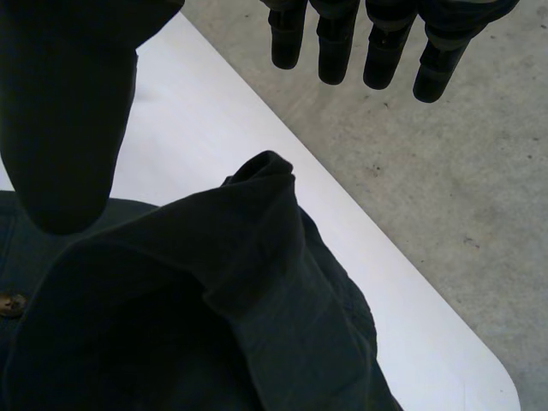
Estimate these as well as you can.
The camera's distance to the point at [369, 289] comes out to 0.514 metres.
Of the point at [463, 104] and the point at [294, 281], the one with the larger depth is the point at [463, 104].
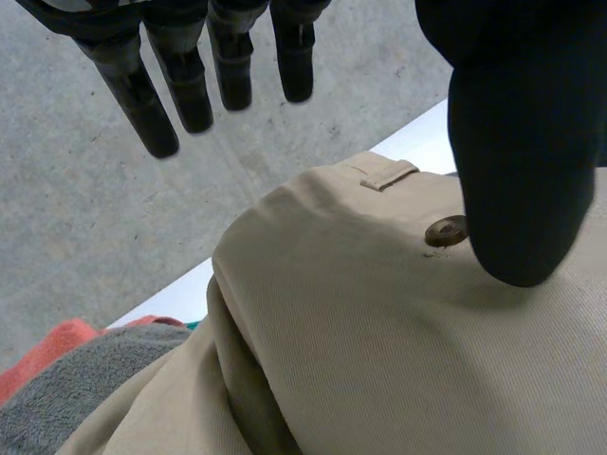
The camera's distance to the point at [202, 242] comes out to 0.663 metres.
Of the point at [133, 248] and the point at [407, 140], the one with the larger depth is the point at [407, 140].
